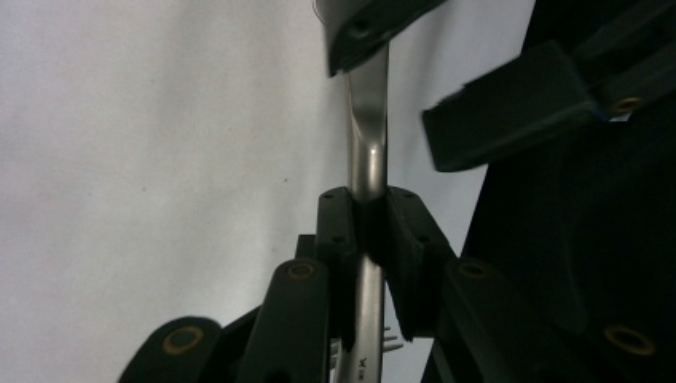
camera to the spot at (x=665, y=152) longer than camera to the spot at (x=531, y=88)?
Yes.
shiny handle visible?
Yes.
What's the distance to the spot at (x=526, y=230) from the camera position? Give it in centimeters.
Approximately 21.3 centimeters.
